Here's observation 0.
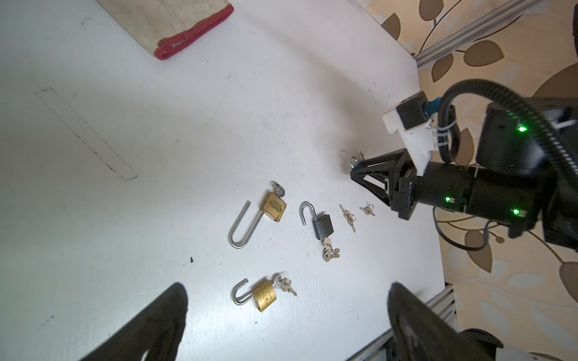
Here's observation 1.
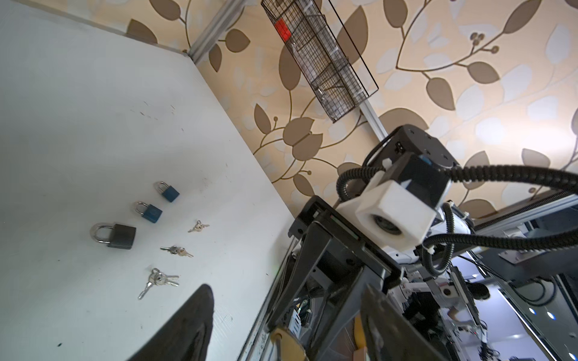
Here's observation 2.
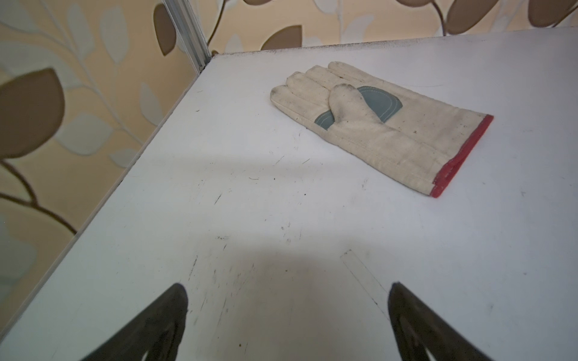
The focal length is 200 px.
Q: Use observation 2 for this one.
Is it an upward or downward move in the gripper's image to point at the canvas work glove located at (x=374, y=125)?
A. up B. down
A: A.
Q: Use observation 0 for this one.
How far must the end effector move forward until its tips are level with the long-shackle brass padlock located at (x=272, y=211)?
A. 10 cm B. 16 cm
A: B.
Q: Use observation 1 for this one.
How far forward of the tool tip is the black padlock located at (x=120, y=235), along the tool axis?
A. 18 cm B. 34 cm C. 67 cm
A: A.
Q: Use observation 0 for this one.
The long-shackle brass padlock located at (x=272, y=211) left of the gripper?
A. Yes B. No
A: A.
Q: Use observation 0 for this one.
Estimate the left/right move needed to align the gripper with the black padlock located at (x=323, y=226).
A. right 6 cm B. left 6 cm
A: A.
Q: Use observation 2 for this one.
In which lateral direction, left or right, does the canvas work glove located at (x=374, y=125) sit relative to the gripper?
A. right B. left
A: A.
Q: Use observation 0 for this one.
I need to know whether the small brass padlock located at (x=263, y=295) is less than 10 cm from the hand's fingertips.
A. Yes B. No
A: B.
